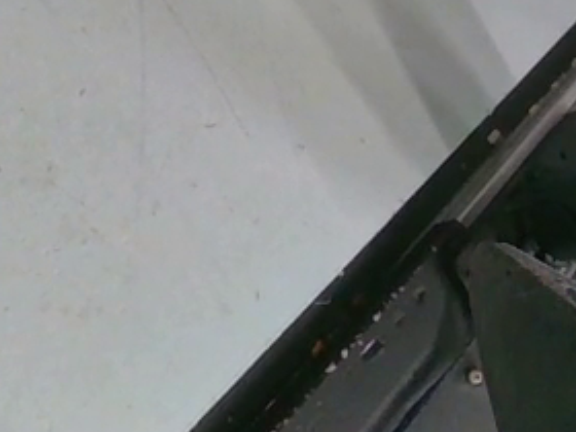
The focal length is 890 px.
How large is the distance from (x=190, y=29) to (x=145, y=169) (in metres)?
0.087

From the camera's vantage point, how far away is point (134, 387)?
16.91 inches

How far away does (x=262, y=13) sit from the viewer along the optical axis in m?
0.515

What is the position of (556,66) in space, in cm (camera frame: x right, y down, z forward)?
(20.6, -11.6, 69.6)

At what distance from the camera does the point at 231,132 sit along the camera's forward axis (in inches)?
19.23

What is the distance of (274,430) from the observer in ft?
1.555

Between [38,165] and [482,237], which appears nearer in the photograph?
[38,165]

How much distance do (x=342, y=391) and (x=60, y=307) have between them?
17.4 cm

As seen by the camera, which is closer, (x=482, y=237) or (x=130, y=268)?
(x=130, y=268)

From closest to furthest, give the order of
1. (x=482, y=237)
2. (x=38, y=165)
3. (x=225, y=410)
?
(x=38, y=165) < (x=225, y=410) < (x=482, y=237)

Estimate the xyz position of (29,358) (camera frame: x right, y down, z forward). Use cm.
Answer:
(-11.8, 6.5, 39.9)

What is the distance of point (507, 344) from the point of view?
0.134 meters

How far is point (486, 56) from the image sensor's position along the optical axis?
0.640 metres

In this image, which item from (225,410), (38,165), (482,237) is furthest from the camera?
(482,237)

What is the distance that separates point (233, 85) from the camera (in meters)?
0.495

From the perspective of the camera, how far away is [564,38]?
2.337 ft

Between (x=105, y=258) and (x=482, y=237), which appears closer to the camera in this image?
(x=105, y=258)

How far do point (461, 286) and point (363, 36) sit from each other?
0.172 m

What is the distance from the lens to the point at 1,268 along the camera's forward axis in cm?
39.6

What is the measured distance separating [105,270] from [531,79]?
386mm

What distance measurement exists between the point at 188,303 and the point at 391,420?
0.148 metres

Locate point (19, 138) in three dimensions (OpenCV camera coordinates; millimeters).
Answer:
(-128, -37, 410)

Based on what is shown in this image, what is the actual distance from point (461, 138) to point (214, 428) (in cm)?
27.0
